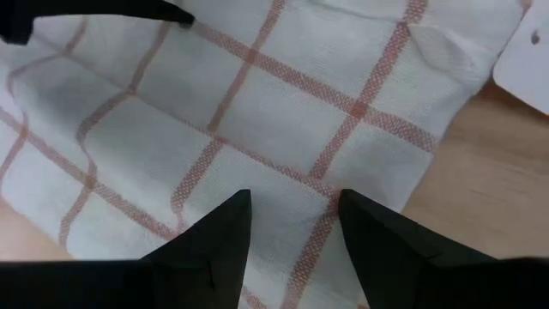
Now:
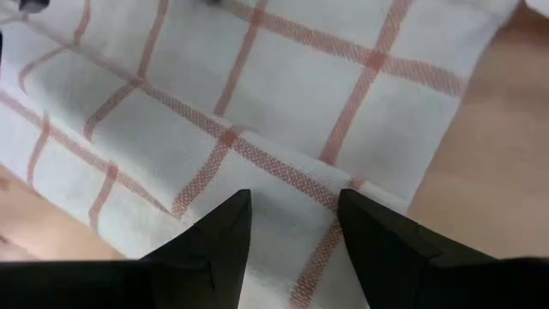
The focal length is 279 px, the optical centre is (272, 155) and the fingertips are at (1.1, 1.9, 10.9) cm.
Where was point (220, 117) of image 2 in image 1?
[209, 131]
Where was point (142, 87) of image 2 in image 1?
[136, 96]
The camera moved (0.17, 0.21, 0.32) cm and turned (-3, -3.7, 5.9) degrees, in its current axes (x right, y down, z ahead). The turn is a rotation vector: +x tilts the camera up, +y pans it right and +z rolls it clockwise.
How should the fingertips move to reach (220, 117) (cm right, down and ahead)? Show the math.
Same point in image 1: (209, 131)
Lens distortion: small
With the camera's turn undone = (209, 131) rotated by (3, 3.7, -5.9) degrees = (225, 122)
Parallax in x = 225 - 220 = 5 px, too small to triangulate
Estimated depth ≈ 13.1 cm
Right of the camera = (x - centre x) * depth / focal length = (220 - 272) * 13.1 / 279 = -2.4 cm
Down from the camera = (y - centre y) * depth / focal length = (117 - 155) * 13.1 / 279 = -1.8 cm
Offset = (right, down, depth) - fingertips = (-2.4, -1.8, 13.1) - (1.1, 1.9, 10.9) = (-3.5, -3.7, 2.2) cm
If I closed now, would that point be between the fingertips? no
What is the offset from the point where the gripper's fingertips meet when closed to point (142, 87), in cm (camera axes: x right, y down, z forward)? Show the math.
Same point in image 1: (136, 96)
Lens distortion: small
With the camera's turn undone = (136, 96) rotated by (3, 3.7, -5.9) degrees = (150, 96)
Parallax in y = 96 - 87 = 9 px, too small to triangulate
Estimated depth ≈ 14.0 cm
Right of the camera = (x - centre x) * depth / focal length = (142 - 272) * 14.0 / 279 = -6.5 cm
Down from the camera = (y - centre y) * depth / focal length = (87 - 155) * 14.0 / 279 = -3.4 cm
Offset = (right, down, depth) - fingertips = (-6.5, -3.4, 14.0) - (1.1, 1.9, 10.9) = (-7.6, -5.3, 3.1) cm
If I closed now, would that point be between the fingertips? no
